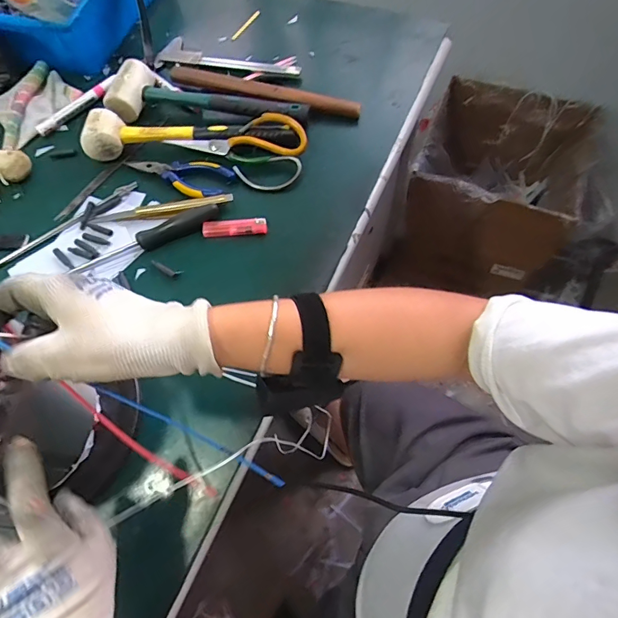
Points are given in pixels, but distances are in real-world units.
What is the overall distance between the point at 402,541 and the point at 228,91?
630 millimetres

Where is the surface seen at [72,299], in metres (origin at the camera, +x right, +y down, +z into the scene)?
(-0.146, -0.006, 0.256)

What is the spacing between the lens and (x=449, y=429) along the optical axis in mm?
565

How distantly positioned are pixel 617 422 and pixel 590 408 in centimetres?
1.4

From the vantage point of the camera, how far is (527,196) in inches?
49.08

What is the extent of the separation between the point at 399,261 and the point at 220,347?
1090 millimetres

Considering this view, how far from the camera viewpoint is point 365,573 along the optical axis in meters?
0.473

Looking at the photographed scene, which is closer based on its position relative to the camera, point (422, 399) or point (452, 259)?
point (422, 399)

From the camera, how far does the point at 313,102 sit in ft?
1.939

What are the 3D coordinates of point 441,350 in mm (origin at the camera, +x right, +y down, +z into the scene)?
(99, 31, 311)

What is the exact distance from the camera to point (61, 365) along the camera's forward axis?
0.247 meters

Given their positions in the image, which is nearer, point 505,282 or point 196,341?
point 196,341

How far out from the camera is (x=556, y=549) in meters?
0.227

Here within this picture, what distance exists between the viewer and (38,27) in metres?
0.587

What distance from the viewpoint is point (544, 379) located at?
9.93 inches

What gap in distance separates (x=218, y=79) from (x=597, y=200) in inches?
37.08

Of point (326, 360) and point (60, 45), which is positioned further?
point (60, 45)

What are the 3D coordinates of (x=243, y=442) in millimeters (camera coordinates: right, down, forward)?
(-65, 134, 416)

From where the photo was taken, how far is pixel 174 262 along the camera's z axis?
506 millimetres

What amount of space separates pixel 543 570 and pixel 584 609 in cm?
2.6

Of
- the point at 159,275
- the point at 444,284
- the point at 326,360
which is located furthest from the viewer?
the point at 444,284

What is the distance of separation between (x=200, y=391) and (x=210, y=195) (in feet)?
0.809

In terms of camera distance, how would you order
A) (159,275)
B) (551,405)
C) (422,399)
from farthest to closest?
(422,399), (159,275), (551,405)
